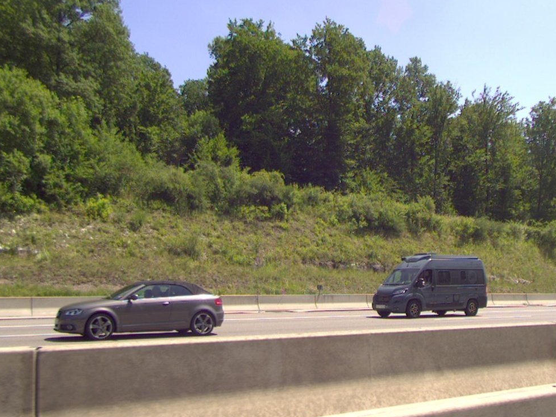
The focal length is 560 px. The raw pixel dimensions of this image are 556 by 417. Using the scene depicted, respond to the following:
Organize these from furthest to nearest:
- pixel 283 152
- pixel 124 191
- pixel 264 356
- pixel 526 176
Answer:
1. pixel 526 176
2. pixel 283 152
3. pixel 124 191
4. pixel 264 356

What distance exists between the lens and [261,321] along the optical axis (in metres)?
15.2

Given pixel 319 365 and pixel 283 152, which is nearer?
pixel 319 365

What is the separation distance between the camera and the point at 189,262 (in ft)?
106

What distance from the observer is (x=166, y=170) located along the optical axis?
3934cm

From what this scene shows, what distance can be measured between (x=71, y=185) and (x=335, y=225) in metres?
19.5

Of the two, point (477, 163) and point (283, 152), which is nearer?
point (283, 152)

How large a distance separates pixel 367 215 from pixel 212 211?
13035 mm

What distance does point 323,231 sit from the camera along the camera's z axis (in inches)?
1623

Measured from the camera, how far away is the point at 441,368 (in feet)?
19.0

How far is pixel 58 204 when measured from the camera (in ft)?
110

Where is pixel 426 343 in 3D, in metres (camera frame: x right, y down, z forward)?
(1.58, 1.37, 5.76)

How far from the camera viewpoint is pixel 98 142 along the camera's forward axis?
3741cm

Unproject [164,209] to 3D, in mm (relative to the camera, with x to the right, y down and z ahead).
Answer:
(-7490, 67, 37339)

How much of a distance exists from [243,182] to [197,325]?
28.7 meters

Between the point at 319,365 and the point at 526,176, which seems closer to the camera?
the point at 319,365

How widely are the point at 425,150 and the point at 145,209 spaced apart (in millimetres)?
53027

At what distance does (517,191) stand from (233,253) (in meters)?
52.6

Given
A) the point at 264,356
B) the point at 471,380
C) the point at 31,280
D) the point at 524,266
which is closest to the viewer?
the point at 264,356

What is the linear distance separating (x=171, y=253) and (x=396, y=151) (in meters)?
47.7

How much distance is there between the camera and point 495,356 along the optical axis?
6.25m

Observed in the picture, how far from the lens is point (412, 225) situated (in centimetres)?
4727

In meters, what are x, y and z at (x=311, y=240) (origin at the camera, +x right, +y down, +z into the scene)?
(2.43, 2.24, 39.94)
